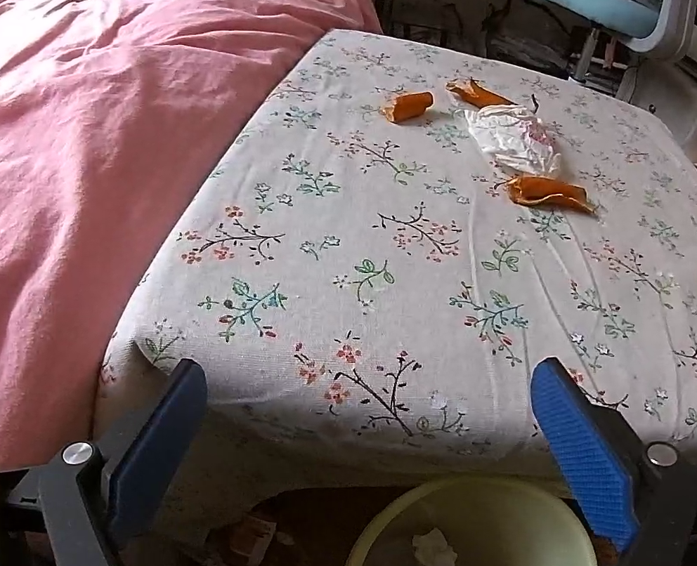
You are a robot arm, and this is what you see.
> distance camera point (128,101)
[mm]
273 millimeters
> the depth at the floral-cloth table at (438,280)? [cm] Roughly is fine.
24 centimeters
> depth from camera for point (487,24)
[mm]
1340 millimeters
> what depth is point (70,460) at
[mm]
70 millimeters
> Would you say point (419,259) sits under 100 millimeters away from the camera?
No
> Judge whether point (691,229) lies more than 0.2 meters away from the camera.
Yes
